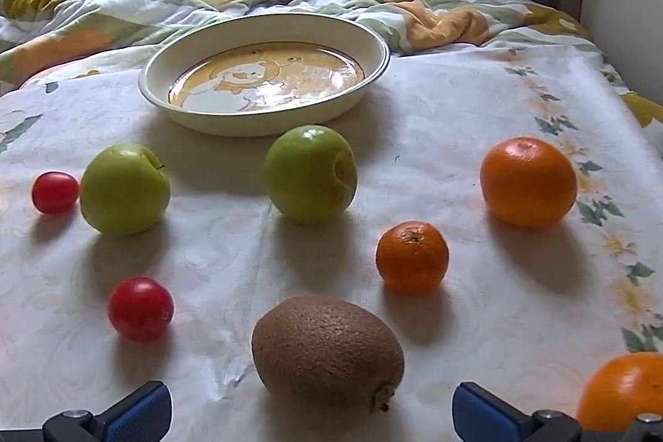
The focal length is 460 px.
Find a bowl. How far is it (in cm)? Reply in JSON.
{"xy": [269, 73], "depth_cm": 36.2}
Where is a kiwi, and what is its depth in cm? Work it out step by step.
Location: (324, 353)
Endpoints: (252, 337), (403, 370)
Size in the image = √((403 − 252)² + (370 − 337)²) = 155 px
Physical size ≈ 6.1 cm
Depth = focal length × physical size ÷ size in the image = 460 × 6.1 ÷ 155 = 18.1 cm
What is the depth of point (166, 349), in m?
0.210
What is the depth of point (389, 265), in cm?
21.2
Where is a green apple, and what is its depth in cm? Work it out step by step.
Location: (310, 174)
Endpoints: (299, 127), (320, 223)
Size in the image = √((320 − 299)² + (223 − 127)²) = 98 px
Physical size ≈ 5.1 cm
Depth = focal length × physical size ÷ size in the image = 460 × 5.1 ÷ 98 = 23.9 cm
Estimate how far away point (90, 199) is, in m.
0.234
